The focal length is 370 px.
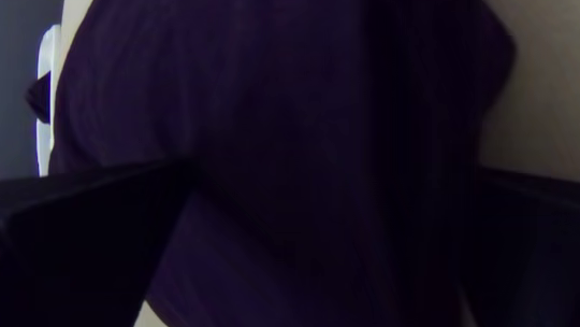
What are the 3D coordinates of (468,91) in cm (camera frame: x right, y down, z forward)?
(4.3, -1.6, 8.1)

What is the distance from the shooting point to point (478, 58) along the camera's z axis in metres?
0.079

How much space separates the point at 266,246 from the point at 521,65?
83mm

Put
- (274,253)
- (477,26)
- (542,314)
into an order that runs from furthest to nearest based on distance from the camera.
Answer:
(274,253) > (477,26) > (542,314)

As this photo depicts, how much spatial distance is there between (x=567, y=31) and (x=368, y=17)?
50 millimetres

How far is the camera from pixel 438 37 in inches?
3.13

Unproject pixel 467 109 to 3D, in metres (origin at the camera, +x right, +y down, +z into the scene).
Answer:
(0.043, -0.012, 0.081)

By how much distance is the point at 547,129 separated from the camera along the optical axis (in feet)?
0.245

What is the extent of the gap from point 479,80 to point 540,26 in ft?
0.070

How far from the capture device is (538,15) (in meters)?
0.070

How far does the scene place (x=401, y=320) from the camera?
88mm

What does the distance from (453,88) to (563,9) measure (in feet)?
0.116

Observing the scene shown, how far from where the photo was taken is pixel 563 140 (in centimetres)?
7.2

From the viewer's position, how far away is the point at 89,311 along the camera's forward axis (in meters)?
0.066

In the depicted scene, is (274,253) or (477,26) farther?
(274,253)

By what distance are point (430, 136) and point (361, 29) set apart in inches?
1.16

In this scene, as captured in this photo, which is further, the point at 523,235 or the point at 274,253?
the point at 274,253

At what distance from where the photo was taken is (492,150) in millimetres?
85

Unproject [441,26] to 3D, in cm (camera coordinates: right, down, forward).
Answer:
(3.7, -3.2, 7.9)

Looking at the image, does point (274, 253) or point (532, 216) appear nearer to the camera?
point (532, 216)

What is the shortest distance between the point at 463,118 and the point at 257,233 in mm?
63

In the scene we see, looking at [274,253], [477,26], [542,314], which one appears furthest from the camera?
[274,253]

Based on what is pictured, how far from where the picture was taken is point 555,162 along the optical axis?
0.075 meters
